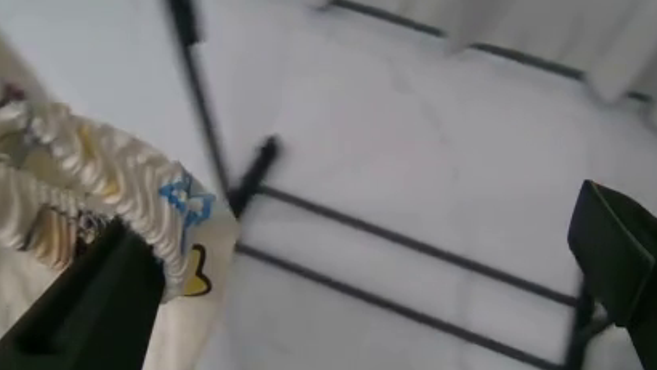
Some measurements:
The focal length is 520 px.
Is point [398, 34] less than 2.3 metres from the camera? Return a boolean.
True

Which is nearer in depth, point [433, 346] or point [423, 120]?
point [433, 346]

Between point [398, 34] and point [587, 325], what's the distance (meters)? No need to be exact.
0.9

Could you figure out which of point [534, 156] and point [587, 325] is farther away?
point [534, 156]

Give me the depth of point [233, 60]. Report lengths in meters. No need to be exact.
1.3

Could you tell me how far apart point [479, 88] and point [233, 60] really are (meters)? No need to be exact.
0.6

